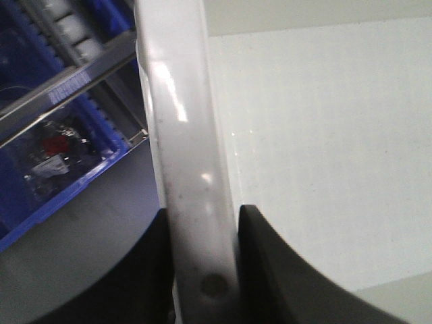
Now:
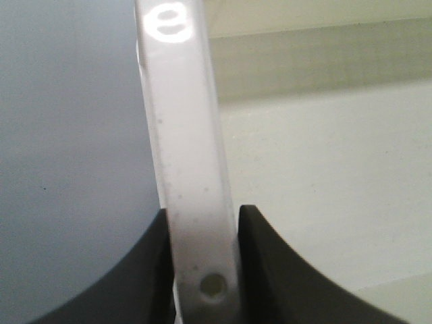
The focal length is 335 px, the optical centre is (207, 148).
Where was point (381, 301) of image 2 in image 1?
[381, 302]
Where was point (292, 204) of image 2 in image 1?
[292, 205]
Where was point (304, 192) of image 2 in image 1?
[303, 192]
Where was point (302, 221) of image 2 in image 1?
[302, 221]
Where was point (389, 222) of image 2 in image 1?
[388, 223]
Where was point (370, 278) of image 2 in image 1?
[369, 279]
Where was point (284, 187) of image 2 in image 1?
[284, 188]
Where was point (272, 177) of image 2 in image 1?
[272, 177]
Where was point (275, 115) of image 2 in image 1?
[275, 115]
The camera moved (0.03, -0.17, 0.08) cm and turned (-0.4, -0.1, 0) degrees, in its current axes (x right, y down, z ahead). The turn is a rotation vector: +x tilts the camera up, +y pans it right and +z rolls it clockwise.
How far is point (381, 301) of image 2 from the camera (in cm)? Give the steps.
Match in image 1: (381, 302)
Lens distortion: small
Corrected for the turn = (381, 302) rotated by (0.4, 0.1, 0) degrees = (381, 299)
Shift in y = 299 − 301 = -2 px, too small to triangulate
Depth ≈ 30.0 cm
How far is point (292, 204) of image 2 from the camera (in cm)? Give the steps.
Match in image 1: (292, 205)
Lens distortion: small
Corrected for the turn = (292, 205) rotated by (0.4, 0.1, 0) degrees = (293, 203)
Shift in x = 293 − 292 = 1 px, too small to triangulate
Depth ≈ 30.5 cm
